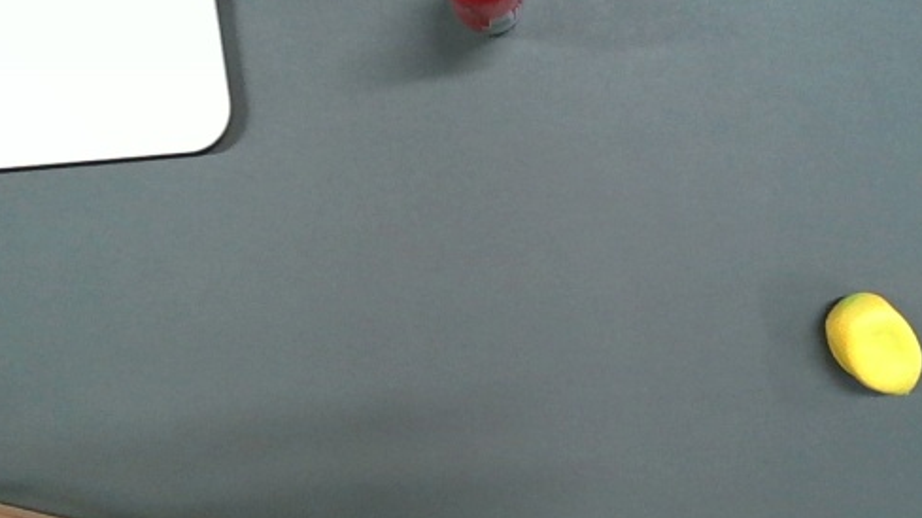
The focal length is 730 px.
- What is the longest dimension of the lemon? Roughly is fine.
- It's about 81 millimetres long.
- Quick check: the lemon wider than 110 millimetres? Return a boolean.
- False
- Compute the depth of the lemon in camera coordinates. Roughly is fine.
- Close to 527 millimetres.
